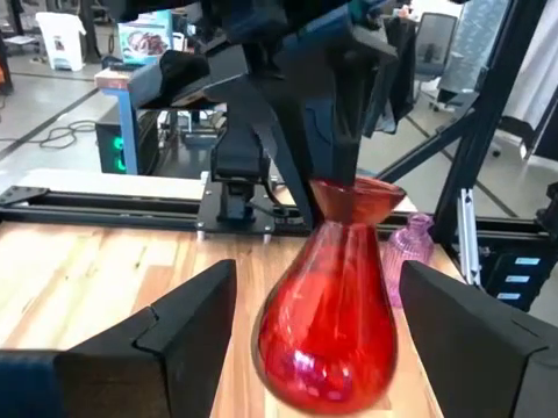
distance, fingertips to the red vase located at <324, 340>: 5 centimeters.
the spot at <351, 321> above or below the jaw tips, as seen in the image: Below.
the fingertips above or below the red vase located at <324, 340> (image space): Above.
